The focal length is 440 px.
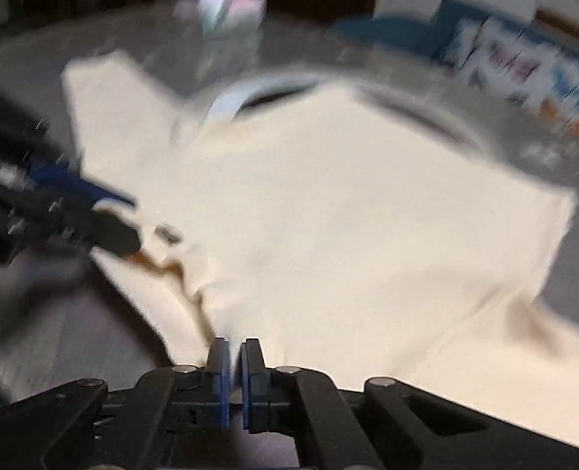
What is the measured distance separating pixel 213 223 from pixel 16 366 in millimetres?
140

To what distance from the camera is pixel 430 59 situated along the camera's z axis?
1.67 m

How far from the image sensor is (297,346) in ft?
0.64

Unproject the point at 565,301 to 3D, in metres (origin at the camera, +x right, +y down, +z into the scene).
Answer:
(0.195, 0.044, 0.257)

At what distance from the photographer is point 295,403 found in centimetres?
9.1

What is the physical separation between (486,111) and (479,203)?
0.874ft

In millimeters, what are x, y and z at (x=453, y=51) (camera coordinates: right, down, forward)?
(717, -775, 1644)

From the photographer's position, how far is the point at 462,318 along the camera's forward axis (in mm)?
218

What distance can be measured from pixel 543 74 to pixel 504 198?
1387mm

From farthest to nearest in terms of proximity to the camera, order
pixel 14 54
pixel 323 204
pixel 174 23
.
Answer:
pixel 174 23
pixel 14 54
pixel 323 204

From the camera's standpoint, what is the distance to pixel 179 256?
0.22 metres

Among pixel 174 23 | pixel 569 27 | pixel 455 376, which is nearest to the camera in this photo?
pixel 455 376

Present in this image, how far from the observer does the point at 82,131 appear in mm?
335

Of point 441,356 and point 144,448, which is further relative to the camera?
point 441,356

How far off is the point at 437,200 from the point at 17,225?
0.28m

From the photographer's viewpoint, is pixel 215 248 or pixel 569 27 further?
pixel 569 27

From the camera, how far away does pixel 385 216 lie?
0.29 metres

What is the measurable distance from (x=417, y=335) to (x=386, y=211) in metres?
0.11

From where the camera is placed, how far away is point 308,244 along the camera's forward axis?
0.843 ft

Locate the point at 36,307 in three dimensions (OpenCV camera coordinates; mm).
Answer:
(-130, 38, 196)

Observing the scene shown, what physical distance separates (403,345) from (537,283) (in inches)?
5.00

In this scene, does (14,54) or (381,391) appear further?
(14,54)

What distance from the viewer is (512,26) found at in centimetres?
148.3
